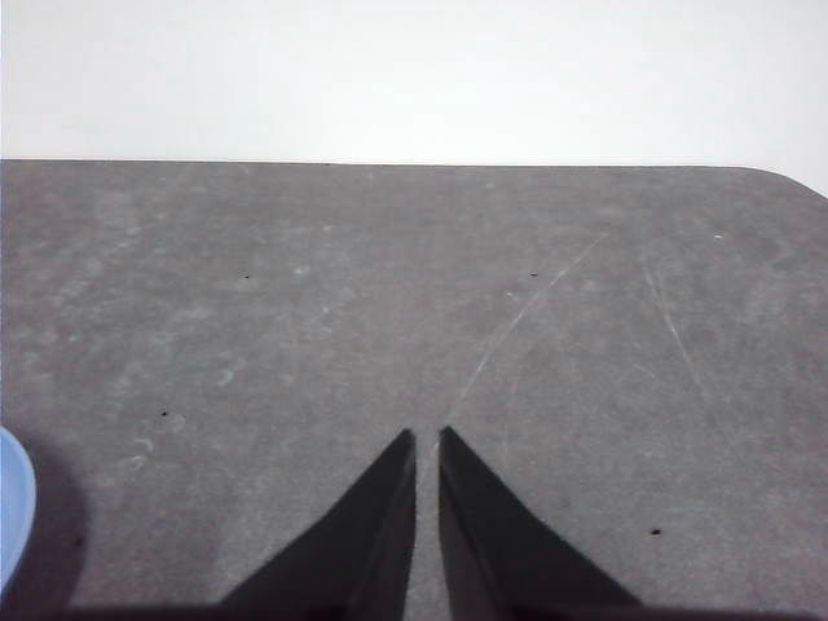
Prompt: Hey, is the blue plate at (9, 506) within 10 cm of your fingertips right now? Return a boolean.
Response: False

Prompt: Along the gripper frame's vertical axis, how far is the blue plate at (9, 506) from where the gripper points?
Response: Down: 9.2 cm

